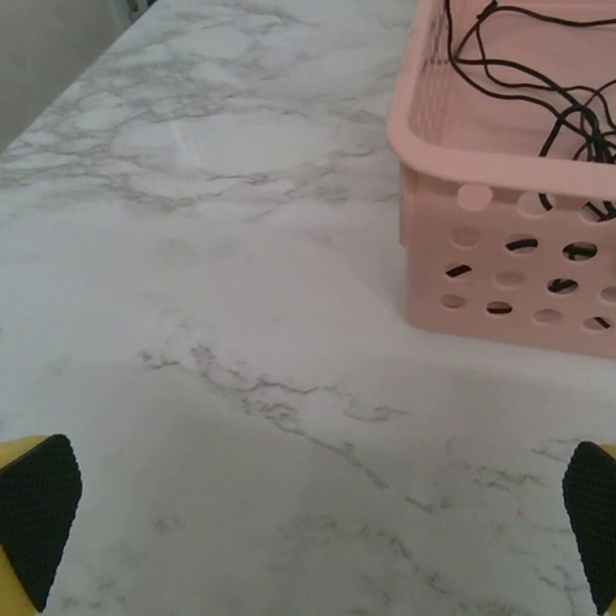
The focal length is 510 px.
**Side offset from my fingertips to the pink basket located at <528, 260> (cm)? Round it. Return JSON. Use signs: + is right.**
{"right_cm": 5}

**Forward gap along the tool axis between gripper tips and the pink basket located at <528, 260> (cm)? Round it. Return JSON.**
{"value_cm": 6}

